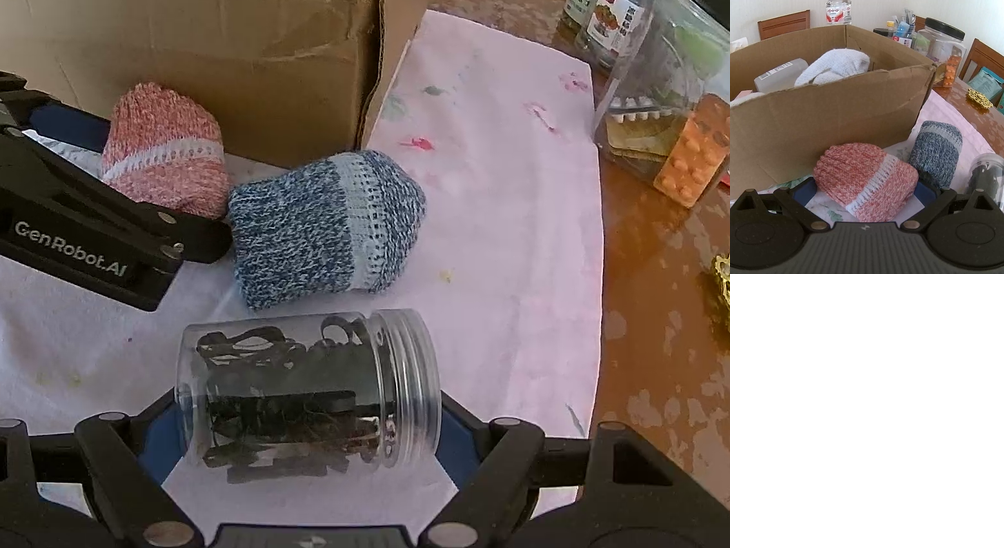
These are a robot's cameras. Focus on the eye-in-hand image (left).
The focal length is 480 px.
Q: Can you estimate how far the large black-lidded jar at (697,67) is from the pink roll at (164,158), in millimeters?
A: approx. 289 millimeters
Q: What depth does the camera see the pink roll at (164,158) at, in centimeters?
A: approx. 19 centimeters
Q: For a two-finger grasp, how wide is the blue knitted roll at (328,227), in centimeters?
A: approx. 7 centimeters
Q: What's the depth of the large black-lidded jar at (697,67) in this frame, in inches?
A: approx. 7 inches
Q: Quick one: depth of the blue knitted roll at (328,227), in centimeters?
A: approx. 17 centimeters
